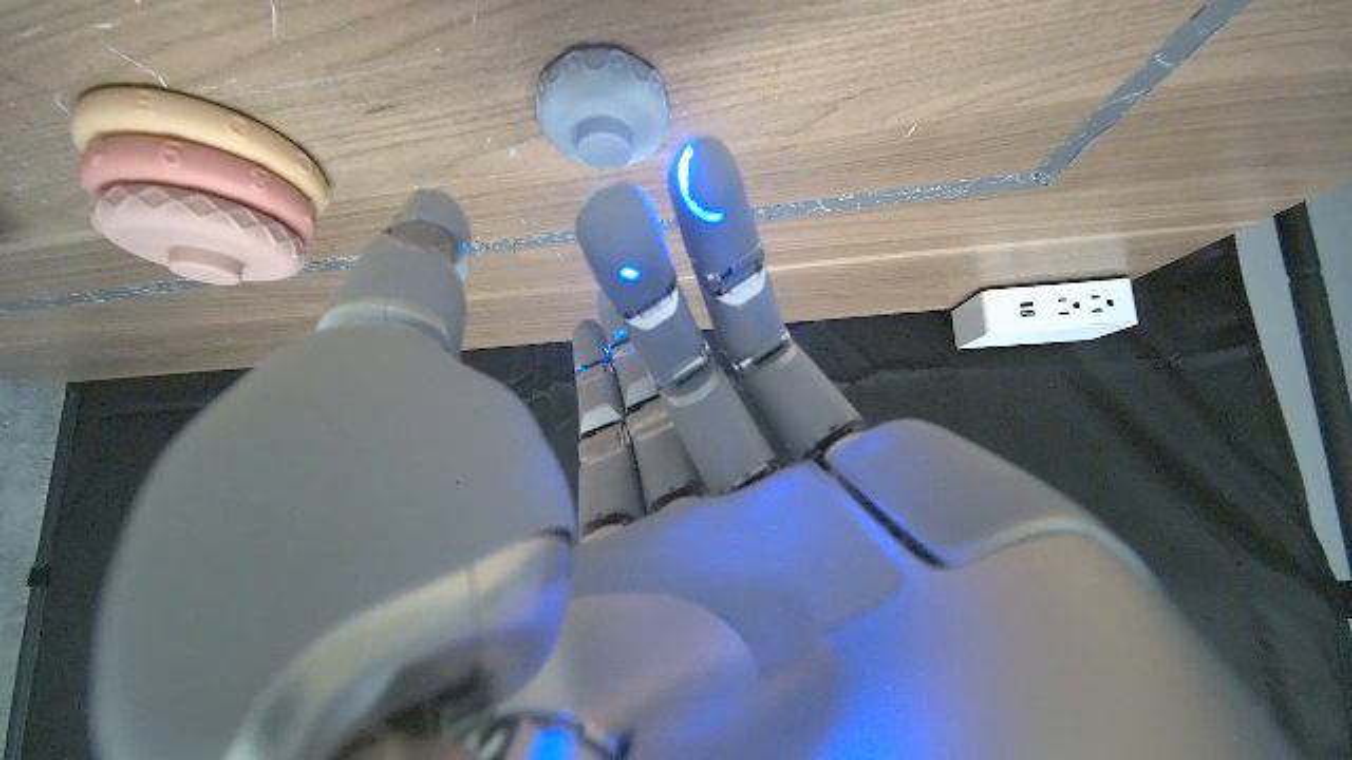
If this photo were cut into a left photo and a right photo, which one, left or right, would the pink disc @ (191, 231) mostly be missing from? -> Right
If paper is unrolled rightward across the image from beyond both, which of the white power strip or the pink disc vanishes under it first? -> The pink disc
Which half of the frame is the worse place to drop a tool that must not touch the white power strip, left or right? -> Right
